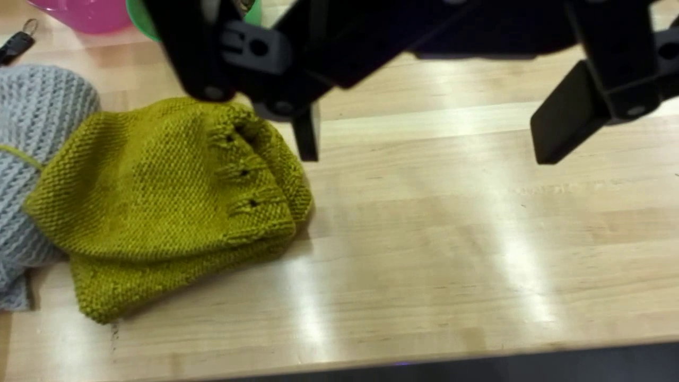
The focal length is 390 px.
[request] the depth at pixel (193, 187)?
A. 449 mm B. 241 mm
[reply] B.
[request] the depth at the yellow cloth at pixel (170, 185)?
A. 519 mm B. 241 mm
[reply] B.
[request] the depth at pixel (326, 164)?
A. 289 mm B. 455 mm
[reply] A.
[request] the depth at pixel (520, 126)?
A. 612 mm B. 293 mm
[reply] B.
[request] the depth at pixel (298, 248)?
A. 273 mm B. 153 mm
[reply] A.
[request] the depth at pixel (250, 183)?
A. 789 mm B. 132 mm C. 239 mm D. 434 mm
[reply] C.
